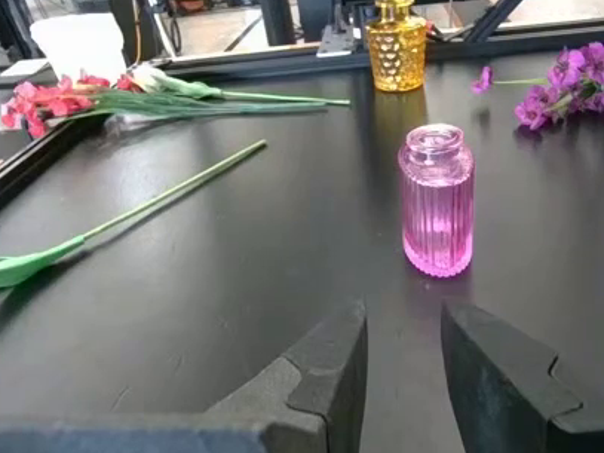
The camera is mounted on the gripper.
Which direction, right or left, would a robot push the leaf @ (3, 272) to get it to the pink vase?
right
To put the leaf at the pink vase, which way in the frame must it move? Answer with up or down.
up
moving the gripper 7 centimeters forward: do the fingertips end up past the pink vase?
no
